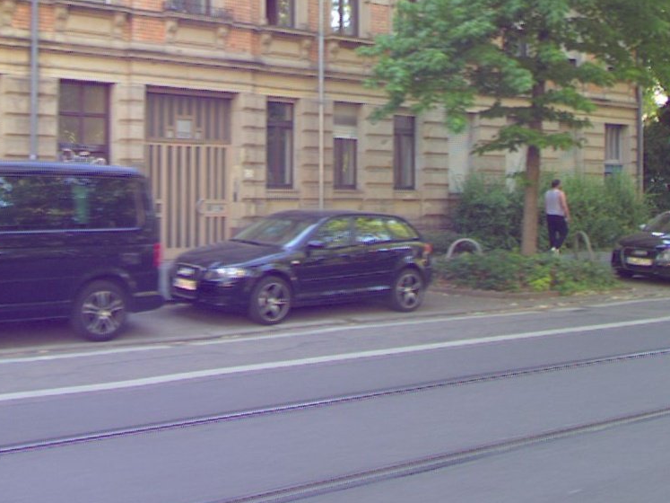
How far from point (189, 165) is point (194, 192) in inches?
72.0

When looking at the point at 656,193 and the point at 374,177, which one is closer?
the point at 374,177

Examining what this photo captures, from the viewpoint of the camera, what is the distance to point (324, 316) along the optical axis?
12028 mm

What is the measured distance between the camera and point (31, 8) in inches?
627

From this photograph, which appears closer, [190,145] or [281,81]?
[190,145]

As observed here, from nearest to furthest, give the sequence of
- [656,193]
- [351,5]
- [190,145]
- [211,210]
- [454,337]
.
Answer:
[454,337], [190,145], [211,210], [351,5], [656,193]

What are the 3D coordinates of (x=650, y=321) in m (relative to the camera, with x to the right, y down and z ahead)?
(3.60, 0.75, 11.21)

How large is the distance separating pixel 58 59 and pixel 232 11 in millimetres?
4357

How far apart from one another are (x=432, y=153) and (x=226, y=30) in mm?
7030

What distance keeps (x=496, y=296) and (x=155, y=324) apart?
6094 mm

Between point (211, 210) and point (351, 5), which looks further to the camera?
point (351, 5)

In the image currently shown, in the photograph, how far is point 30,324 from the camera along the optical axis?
10237mm

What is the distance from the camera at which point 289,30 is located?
2019cm

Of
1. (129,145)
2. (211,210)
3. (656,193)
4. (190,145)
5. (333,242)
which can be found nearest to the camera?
(333,242)

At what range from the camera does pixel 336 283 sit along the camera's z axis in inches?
489

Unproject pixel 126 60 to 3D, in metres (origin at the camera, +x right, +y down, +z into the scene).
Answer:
(-4.24, -3.71, 17.35)

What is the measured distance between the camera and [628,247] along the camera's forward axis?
18777 mm

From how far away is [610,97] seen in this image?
94.0 ft

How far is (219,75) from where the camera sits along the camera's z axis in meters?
18.8

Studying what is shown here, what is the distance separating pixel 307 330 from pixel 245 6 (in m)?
10.8

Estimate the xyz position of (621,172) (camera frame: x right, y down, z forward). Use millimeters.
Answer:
(8092, -2257, 27233)

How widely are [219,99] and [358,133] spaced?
396 cm

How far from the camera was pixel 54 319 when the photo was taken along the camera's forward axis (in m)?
10.4
